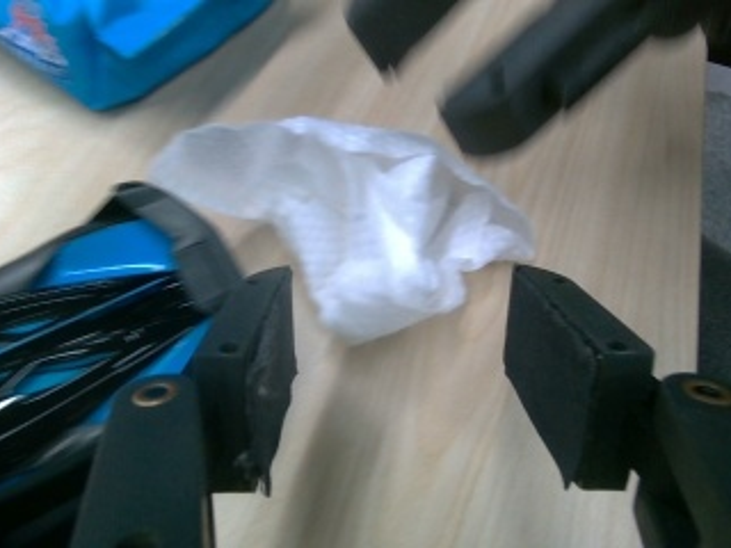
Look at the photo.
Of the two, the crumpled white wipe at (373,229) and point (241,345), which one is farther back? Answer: the crumpled white wipe at (373,229)
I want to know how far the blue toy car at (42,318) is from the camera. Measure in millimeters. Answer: about 114 mm
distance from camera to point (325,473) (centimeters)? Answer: about 13 cm
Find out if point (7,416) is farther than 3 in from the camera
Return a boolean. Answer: true
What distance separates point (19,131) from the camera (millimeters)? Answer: about 181 mm
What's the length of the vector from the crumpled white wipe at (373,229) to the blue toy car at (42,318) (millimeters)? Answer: about 83 mm
